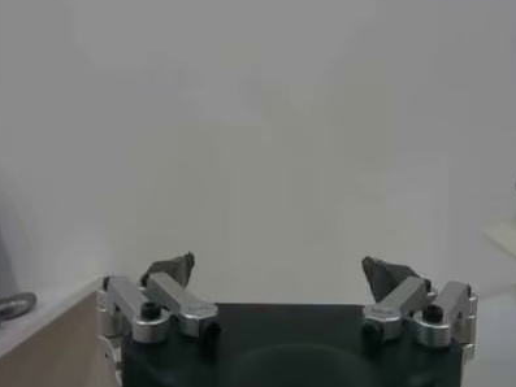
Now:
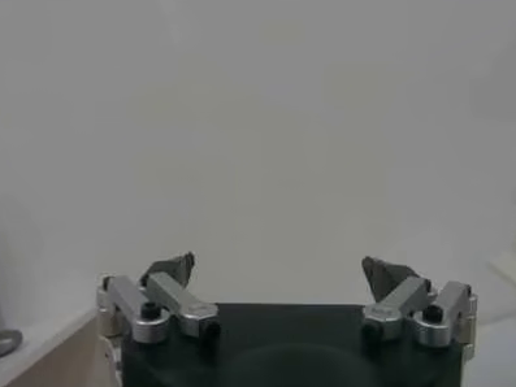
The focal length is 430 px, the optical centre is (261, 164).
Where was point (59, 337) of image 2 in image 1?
[71, 300]
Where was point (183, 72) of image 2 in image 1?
[193, 46]
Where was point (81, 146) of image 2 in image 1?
[92, 118]
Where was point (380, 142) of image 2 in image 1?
[385, 118]
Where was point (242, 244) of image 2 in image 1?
[248, 216]
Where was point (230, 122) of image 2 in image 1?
[238, 97]
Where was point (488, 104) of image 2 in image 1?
[494, 82]
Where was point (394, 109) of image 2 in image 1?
[400, 86]
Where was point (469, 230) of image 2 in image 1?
[471, 207]
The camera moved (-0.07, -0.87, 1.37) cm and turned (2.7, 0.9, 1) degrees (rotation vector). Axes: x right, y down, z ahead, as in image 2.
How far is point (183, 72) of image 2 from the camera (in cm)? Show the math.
In image 1: (193, 46)
Lens distortion: small
Without the rotation = (193, 46) rotated by (-2.7, -0.9, -1) degrees = (185, 68)
Disparity in y = 68 - 72 = -4 px, too small to triangulate
Estimated depth ≈ 65.5 cm
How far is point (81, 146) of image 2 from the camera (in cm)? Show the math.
In image 1: (92, 118)
Lens distortion: small
Without the rotation = (92, 118) rotated by (-2.7, -0.9, -1) degrees = (84, 141)
Disparity in y = 141 - 146 = -5 px, too small to triangulate
Estimated depth ≈ 67.7 cm
